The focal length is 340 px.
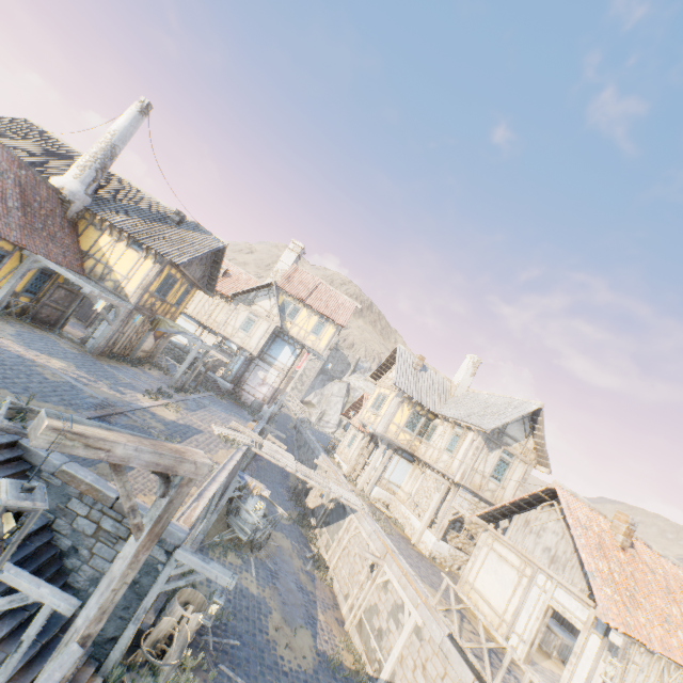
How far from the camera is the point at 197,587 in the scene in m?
11.3

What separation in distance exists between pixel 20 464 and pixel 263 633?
8902mm

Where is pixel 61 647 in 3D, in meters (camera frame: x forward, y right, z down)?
(3.21, -2.63, 2.87)

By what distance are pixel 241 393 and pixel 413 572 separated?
19.0 m

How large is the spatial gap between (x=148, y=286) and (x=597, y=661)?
22.5m

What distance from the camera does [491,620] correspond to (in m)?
13.0

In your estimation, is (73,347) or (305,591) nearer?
(305,591)

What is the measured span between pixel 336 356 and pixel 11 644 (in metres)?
63.5

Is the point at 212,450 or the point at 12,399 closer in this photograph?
the point at 12,399

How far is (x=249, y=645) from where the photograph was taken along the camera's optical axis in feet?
33.7

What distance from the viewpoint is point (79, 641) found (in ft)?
10.4

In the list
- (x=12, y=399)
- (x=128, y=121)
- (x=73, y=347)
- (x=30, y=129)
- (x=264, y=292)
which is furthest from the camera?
(x=264, y=292)

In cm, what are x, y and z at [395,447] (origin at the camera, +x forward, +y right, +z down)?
(2295, 362, 714)

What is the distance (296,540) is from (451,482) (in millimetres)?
9065

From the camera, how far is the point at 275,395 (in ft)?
93.8

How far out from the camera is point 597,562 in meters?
11.1

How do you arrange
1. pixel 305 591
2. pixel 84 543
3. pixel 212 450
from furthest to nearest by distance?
pixel 305 591
pixel 212 450
pixel 84 543

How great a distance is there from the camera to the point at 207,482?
10469mm

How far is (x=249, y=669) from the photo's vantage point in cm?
948

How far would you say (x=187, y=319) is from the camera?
29672 mm

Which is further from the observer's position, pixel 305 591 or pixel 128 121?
pixel 128 121

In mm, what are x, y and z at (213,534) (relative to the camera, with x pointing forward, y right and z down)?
(14688, -5485, 8285)

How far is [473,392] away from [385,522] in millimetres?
10835
